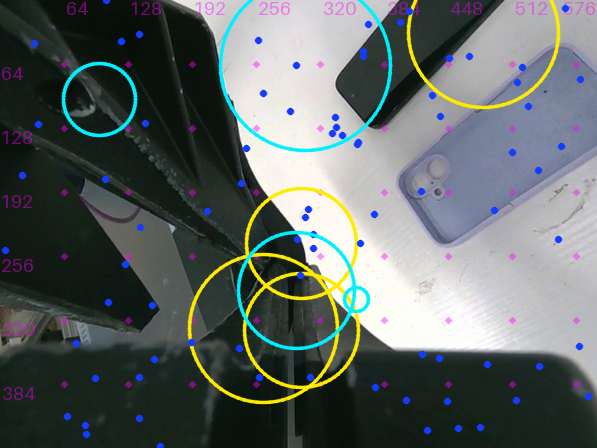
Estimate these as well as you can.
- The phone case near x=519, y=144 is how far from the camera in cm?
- As far as I can tell, the phone case near x=519, y=144 is 28.1 centimeters from the camera.
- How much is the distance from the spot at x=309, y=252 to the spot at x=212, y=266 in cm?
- Between the spot at x=309, y=252 and the spot at x=212, y=266, the distance is 15.8 centimeters.
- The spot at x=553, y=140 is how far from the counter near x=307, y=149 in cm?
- A string stretched from the counter near x=307, y=149 to the spot at x=553, y=140 would measure 21.7 centimeters.
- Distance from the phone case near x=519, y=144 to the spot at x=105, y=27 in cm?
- Between the spot at x=105, y=27 and the phone case near x=519, y=144, the distance is 27.2 centimeters.
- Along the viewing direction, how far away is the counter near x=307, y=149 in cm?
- The distance from the camera to the counter near x=307, y=149 is 41.1 centimeters.
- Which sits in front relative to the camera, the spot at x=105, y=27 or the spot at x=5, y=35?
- Of the spot at x=105, y=27 and the spot at x=5, y=35, the camera is closer to the spot at x=5, y=35.
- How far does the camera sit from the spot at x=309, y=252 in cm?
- The spot at x=309, y=252 appears at a camera distance of 40.5 centimeters.
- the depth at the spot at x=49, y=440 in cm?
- In camera coordinates, the spot at x=49, y=440 has a depth of 2.9 centimeters.
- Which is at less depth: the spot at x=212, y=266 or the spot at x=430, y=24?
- Comparing the spot at x=212, y=266 with the spot at x=430, y=24, the nearer to the camera is the spot at x=430, y=24.
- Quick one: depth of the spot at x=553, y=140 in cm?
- The spot at x=553, y=140 sits 26.8 centimeters from the camera.
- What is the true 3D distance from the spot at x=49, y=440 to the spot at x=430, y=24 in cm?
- The spot at x=430, y=24 lies at a distance from the spot at x=49, y=440 of about 36.3 centimeters.
